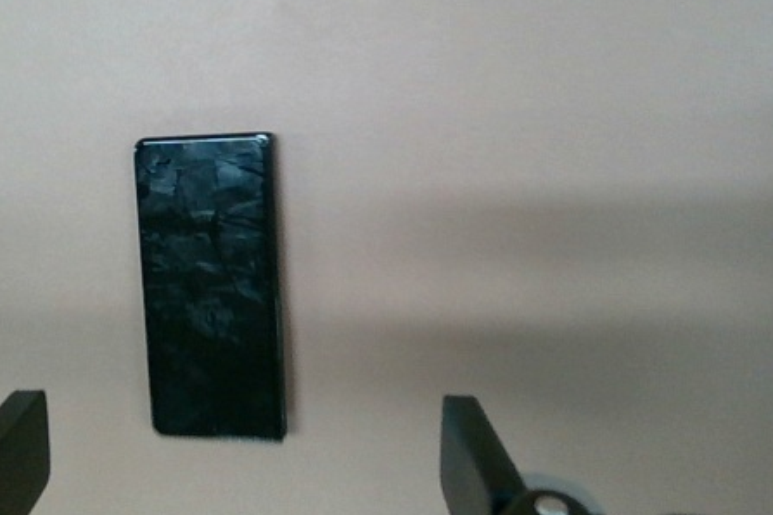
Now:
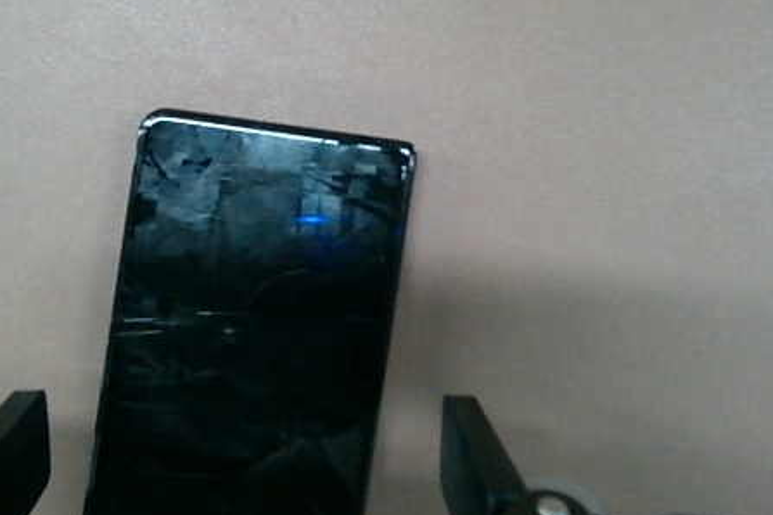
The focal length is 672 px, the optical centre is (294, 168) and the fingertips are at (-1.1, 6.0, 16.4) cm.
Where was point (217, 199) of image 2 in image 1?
[176, 179]
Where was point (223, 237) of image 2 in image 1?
[183, 197]
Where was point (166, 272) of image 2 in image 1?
[160, 219]
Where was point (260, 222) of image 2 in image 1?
[198, 186]
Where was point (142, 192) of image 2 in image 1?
[141, 182]
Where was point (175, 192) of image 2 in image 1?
[156, 179]
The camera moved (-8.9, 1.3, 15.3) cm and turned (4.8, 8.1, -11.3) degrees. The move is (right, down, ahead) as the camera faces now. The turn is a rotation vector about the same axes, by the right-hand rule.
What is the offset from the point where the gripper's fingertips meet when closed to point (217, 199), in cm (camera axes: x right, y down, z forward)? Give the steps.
Match in image 1: (176, 179)
Lens distortion: small
Corrected for the turn = (176, 179) rotated by (-4.8, -8.1, 11.3) degrees = (69, 203)
Parallax in x = 69 - 217 = -148 px
Pixels from centre = 69 - 294 = -225 px
Depth = (focal length · move right - pixels from centre · move ahead) / parallax = (672 · (-8.9) - (-225) · 15.3) / (-148) = (-5980.8 - (-3442.5)) / (-148) = -2538.3 / (-148) = 17.2 cm
Right of the camera = (x - centre x) · depth / focal length = (217 - 294) · 17.2 / 672 = -2.0 cm
Down from the camera = (y - centre y) · depth / focal length = (199 - 168) · 17.2 / 672 = 0.8 cm
Offset = (right, down, depth) - fingertips = (-2.0, 0.8, 17.2) - (-1.1, 6.0, 16.4) = (-0.9, -5.2, 0.8) cm
Is that point where the fingertips would close? no
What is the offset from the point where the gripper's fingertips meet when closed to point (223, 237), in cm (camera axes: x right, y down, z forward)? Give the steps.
Match in image 1: (183, 197)
Lens distortion: small
Corrected for the turn = (183, 197) rotated by (-4.8, -8.1, 11.3) degrees = (73, 223)
Parallax in x = 73 - 223 = -150 px
Pixels from centre = 73 - 294 = -221 px
Depth = (focal length · move right - pixels from centre · move ahead) / parallax = (672 · (-8.9) - (-221) · 15.3) / (-150) = (-5980.8 - (-3381.3)) / (-150) = -2599.5 / (-150) = 17.3 cm
Right of the camera = (x - centre x) · depth / focal length = (223 - 294) · 17.3 / 672 = -1.8 cm
Down from the camera = (y - centre y) · depth / focal length = (237 - 168) · 17.3 / 672 = 1.8 cm
Offset = (right, down, depth) - fingertips = (-1.8, 1.8, 17.3) - (-1.1, 6.0, 16.4) = (-0.7, -4.2, 0.9) cm
Is that point where the fingertips would close? no
